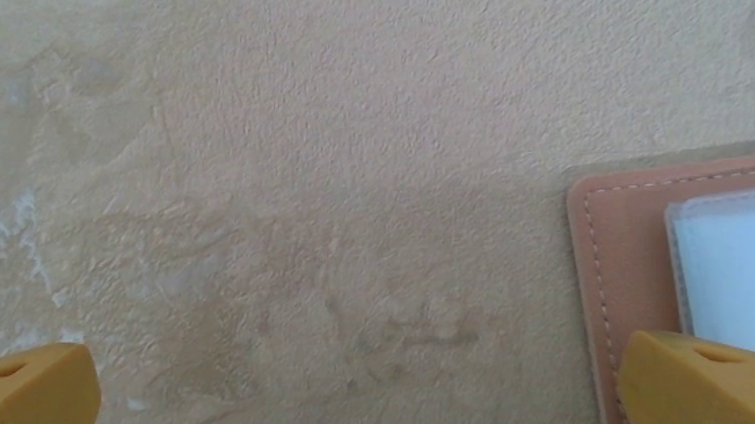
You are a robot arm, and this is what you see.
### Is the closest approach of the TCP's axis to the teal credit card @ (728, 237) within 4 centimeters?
no

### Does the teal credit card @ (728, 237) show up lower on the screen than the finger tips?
no

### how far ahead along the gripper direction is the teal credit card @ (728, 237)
0.012 meters

